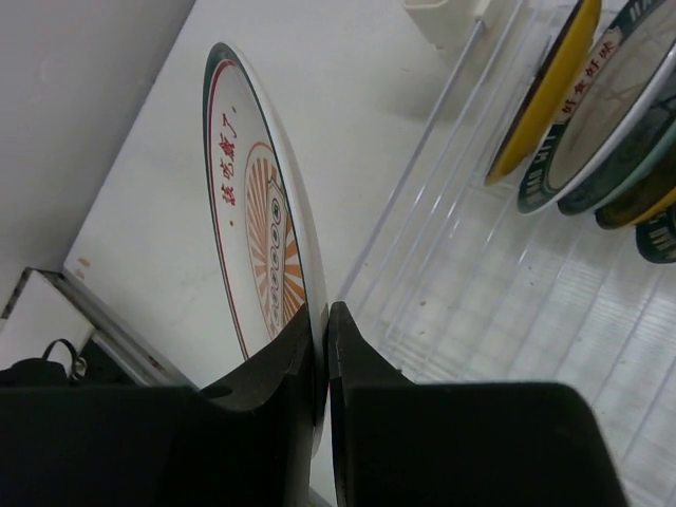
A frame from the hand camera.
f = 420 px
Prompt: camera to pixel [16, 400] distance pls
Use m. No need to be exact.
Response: 0.03 m

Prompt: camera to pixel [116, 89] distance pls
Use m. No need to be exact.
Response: 0.68 m

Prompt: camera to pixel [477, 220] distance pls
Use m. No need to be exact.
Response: 0.38 m

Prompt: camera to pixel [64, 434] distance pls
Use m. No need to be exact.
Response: 0.03 m

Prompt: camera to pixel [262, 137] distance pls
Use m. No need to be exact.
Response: 0.18 m

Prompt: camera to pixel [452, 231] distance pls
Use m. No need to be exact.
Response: 0.39 m

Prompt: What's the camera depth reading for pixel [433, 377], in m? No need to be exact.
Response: 0.37 m

